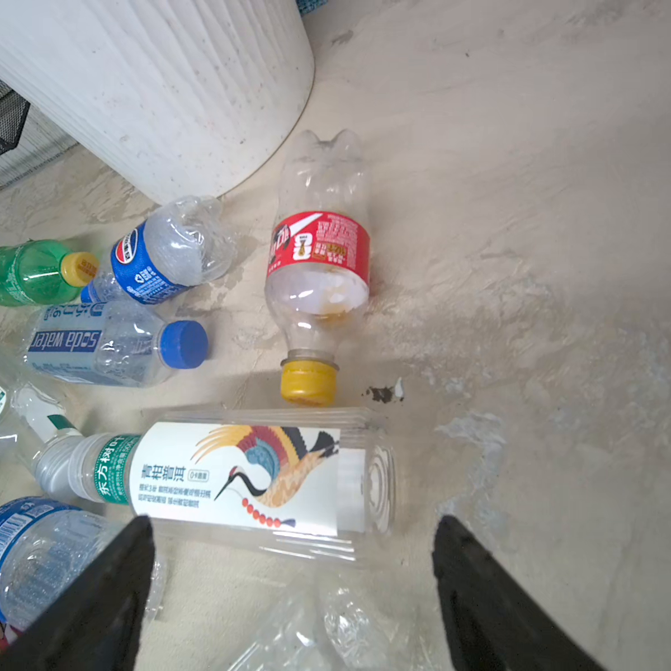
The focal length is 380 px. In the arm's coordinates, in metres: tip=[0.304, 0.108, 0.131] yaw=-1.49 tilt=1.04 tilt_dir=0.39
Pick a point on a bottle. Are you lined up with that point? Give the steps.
Bottle: pixel (320, 241)
Going straight down, the gripper lands at: (361, 547)
Offset right in the picture ~ -0.008 m
Offset up in the picture ~ 0.135 m
Picture right, in the arm's axes = (cos(yaw), sin(yaw)) = (cos(-1.49), sin(-1.49)) = (0.081, -0.997)
Picture up, in the arm's axes = (-sin(yaw), cos(yaw)) = (0.997, 0.081)
Move = offset right * picture right + offset up * picture up = -0.008 * (0.081, -0.997) + 0.135 * (0.997, 0.081) = (0.134, 0.019) m
Goal = tip + move = (0.304, 0.108) + (0.134, 0.019) = (0.438, 0.127) m
Length of the move = sqrt(0.134**2 + 0.019**2) = 0.135 m
Lined up (within 0.02 m)? 0.135 >= 0.02, so no
